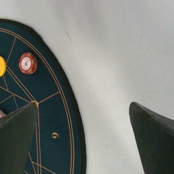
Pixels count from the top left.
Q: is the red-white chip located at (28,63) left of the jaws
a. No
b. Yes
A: b
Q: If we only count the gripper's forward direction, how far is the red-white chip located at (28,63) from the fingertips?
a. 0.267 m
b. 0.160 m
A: b
